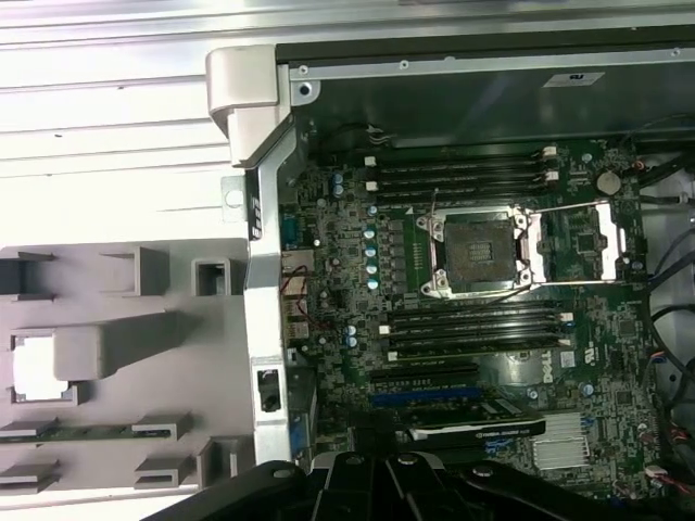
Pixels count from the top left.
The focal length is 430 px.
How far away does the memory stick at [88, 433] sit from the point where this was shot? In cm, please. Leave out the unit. 34.7
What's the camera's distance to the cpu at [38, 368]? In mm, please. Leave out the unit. 346
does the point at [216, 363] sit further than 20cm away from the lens yes
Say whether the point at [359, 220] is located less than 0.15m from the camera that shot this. no
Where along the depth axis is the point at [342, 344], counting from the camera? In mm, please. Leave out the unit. 354
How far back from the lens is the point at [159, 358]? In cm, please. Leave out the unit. 36.3
